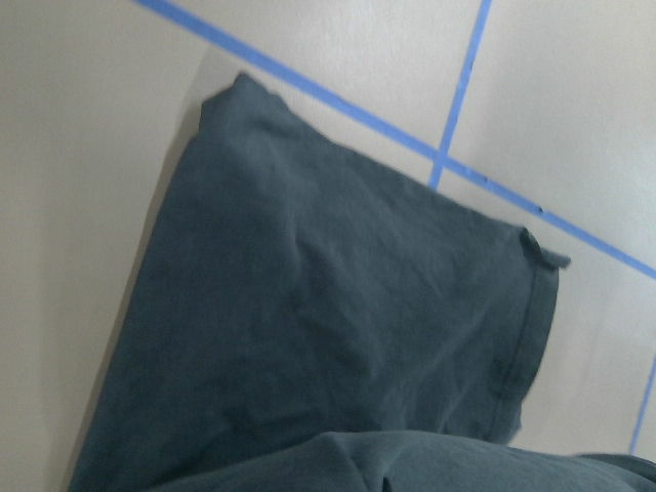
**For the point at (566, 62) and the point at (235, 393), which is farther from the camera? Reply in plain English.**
I think the point at (566, 62).

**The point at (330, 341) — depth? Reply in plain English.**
The depth is 347 mm.

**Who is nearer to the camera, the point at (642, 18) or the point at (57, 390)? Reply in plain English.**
The point at (57, 390) is closer to the camera.

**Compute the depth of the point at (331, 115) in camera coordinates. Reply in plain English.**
Roughly 335 mm.

